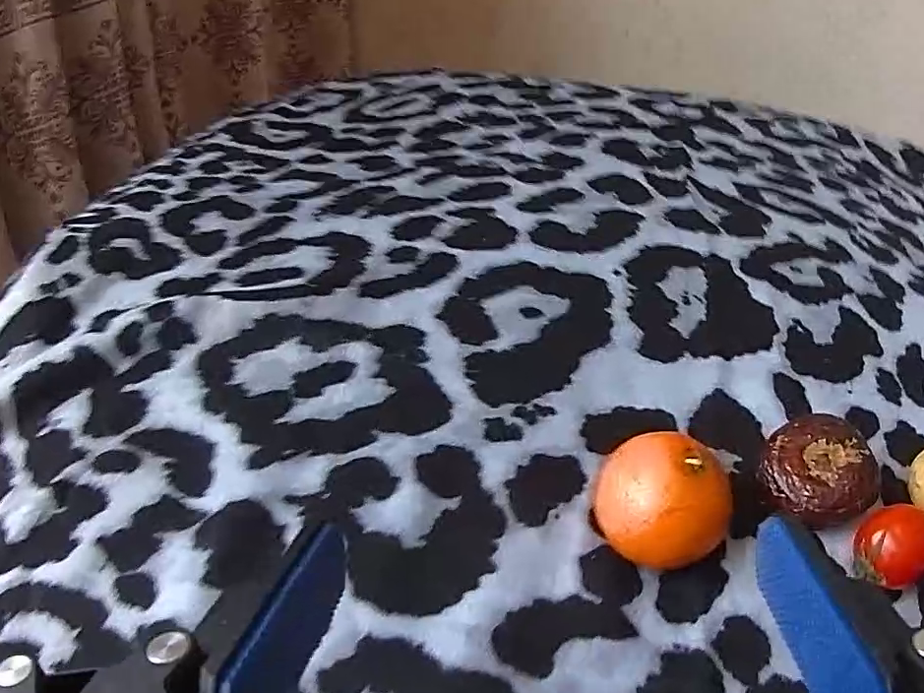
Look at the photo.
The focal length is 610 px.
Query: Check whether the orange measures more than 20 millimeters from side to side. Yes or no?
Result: yes
